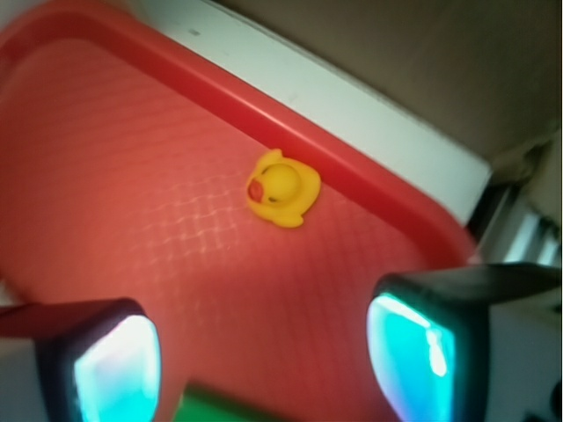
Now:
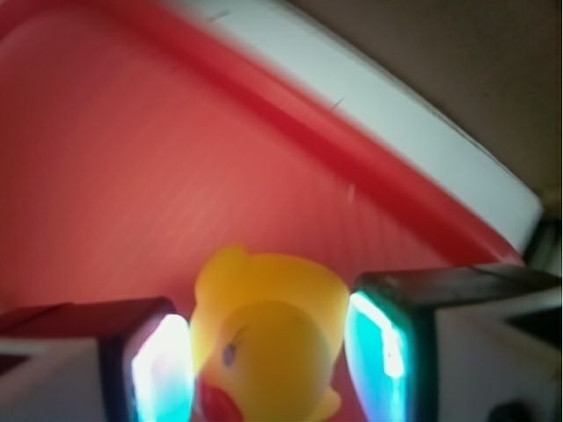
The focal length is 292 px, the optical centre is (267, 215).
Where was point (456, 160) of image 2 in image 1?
[401, 138]
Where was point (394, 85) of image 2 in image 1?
[339, 76]
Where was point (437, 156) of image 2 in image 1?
[383, 136]
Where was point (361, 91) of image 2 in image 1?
[308, 85]
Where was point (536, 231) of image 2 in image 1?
[487, 196]
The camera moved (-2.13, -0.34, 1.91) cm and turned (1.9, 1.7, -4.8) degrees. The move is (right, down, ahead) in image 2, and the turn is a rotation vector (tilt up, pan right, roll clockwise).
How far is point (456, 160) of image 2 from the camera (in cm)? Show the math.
In image 1: (401, 138)
Lens distortion: too large to triangulate
Estimated depth: about 13.4 cm
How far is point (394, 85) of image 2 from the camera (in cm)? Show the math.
In image 1: (339, 76)
Lens distortion: small
With the camera's turn undone = (339, 76) rotated by (-1.9, -1.7, 4.8) degrees = (340, 95)
Parallax in x = 340 - 394 = -54 px
Pixels from centre = 340 - 267 = 73 px
Depth = (focal length * move right - pixels from centre * move ahead) / parallax = (292 * (-2.13) - 73 * 1.91) / (-54) = (-621.96 - 139.43) / (-54) = -761.39 / (-54) = 14.1 cm
